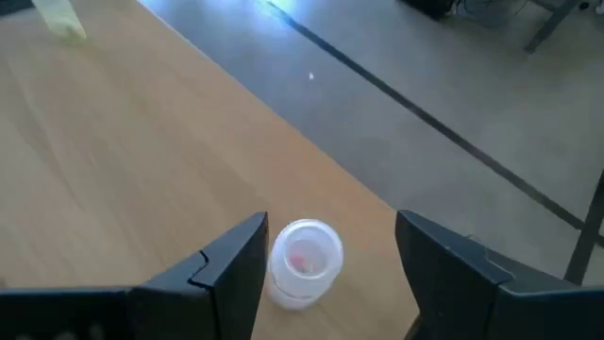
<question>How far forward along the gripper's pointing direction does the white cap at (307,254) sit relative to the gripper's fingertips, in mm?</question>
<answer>22mm</answer>
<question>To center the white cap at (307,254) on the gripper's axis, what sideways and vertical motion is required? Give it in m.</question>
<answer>left 0.011m and down 0.029m</answer>
